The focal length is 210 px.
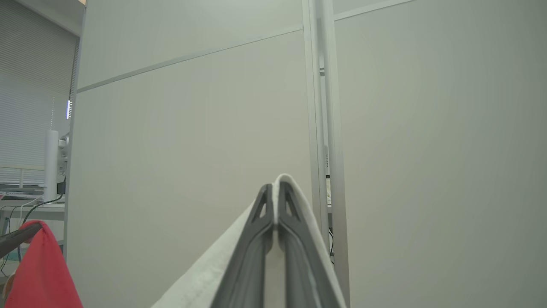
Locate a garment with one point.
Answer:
(205, 274)

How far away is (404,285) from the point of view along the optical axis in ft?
1.45

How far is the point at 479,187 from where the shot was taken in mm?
406

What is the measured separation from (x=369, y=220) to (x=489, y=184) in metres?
0.24

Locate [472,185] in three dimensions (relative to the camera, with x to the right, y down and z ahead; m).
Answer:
(0.398, 0.030, 0.410)

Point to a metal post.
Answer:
(323,128)

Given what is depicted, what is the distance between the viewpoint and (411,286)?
43.5cm

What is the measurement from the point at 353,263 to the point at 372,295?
76 mm

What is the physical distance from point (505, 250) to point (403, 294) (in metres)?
0.21

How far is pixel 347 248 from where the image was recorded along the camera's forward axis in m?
0.49

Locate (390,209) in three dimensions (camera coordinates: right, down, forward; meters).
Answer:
(0.256, 0.085, 0.457)

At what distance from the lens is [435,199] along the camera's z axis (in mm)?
433

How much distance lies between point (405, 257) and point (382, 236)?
0.06m

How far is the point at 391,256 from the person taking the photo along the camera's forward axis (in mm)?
459

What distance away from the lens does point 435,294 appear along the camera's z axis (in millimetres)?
416

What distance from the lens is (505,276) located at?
37.2 cm
